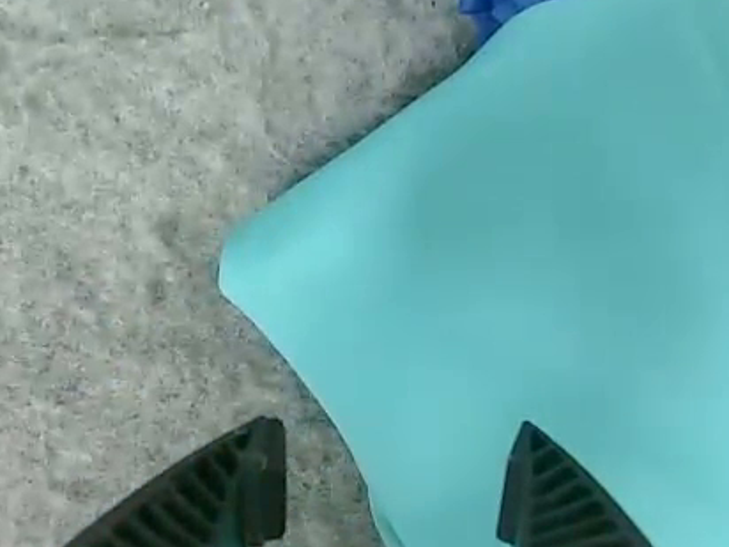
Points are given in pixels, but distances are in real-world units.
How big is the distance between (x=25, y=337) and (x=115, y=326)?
0.92 inches

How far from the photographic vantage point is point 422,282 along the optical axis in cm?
17.3

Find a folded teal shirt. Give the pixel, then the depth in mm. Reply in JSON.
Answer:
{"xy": [646, 296], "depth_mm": 177}

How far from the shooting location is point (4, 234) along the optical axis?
20.1 centimetres

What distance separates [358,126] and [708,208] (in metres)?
0.08

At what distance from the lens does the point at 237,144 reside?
0.662 feet

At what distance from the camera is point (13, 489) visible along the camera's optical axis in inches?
8.50

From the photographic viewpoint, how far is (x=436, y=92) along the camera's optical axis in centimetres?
16.8

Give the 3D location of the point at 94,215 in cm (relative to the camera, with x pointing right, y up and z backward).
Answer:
(-6.9, 1.5, -20.2)

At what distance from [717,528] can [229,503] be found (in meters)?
0.13

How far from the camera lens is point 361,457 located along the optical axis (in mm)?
185

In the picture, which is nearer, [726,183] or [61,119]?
[726,183]

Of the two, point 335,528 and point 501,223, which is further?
point 335,528

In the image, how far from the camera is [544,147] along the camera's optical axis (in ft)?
0.55

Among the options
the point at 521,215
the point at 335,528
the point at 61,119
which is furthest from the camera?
the point at 335,528

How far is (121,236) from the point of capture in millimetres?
204

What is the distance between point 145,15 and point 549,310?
0.12 m

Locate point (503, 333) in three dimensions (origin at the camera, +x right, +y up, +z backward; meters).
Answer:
(0.031, -0.013, -0.177)
